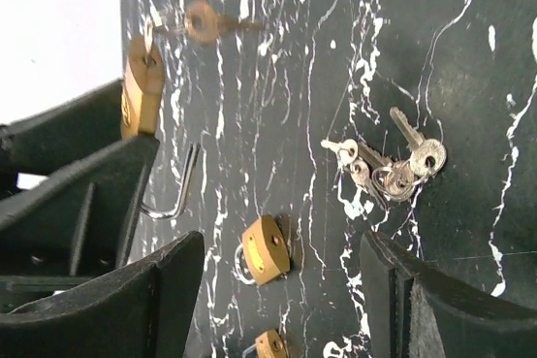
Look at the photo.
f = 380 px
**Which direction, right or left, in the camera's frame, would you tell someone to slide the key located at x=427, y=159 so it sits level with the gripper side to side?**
left

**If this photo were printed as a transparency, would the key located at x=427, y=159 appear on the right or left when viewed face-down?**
left

